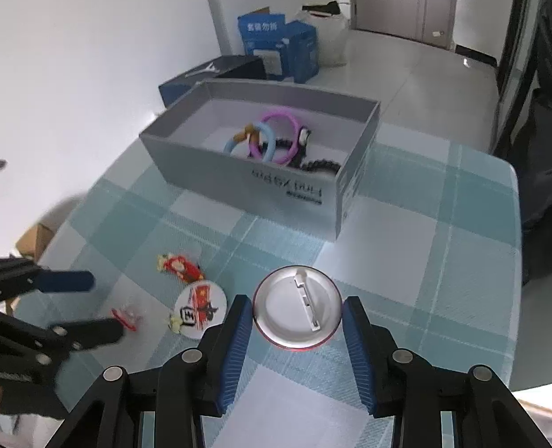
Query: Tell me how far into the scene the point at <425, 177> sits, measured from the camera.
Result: roughly 21.0cm
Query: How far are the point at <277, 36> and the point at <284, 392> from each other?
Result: roughly 124.8cm
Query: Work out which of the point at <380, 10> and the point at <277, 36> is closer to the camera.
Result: the point at <277, 36>
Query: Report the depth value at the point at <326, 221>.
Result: roughly 17.1cm
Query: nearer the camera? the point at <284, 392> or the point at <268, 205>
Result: the point at <284, 392>
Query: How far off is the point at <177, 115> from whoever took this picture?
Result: roughly 24.1cm
